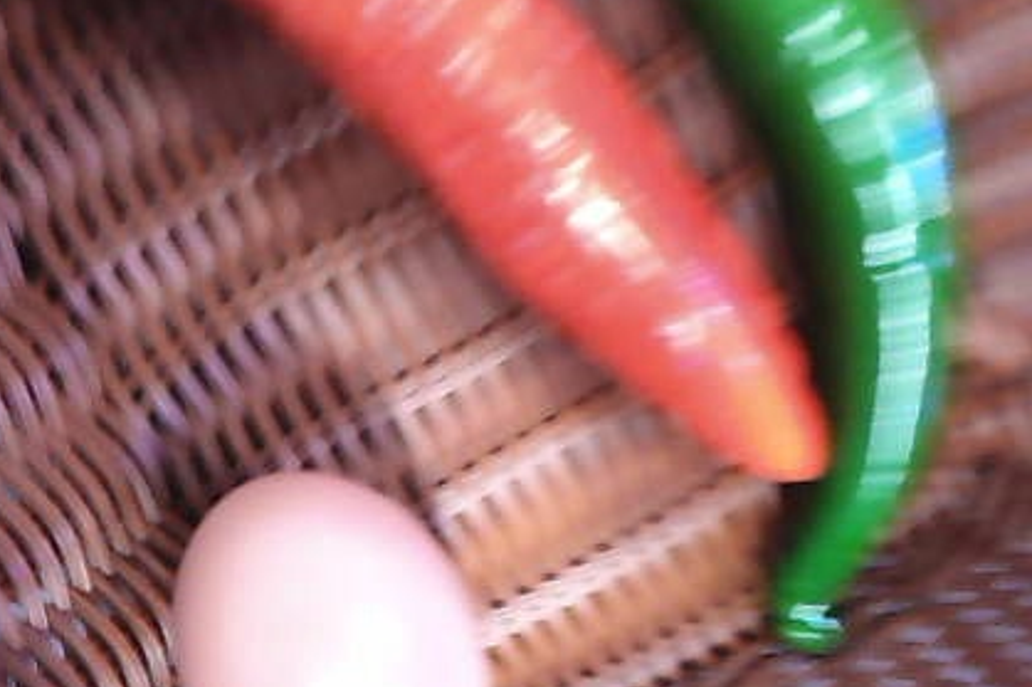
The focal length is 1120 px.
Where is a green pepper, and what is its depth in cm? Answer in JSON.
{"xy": [796, 8], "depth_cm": 15.6}
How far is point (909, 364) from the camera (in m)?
0.180
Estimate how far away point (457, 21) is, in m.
0.153
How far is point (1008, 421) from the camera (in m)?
0.206
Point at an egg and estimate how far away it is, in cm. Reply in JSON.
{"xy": [334, 675], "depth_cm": 15.7}
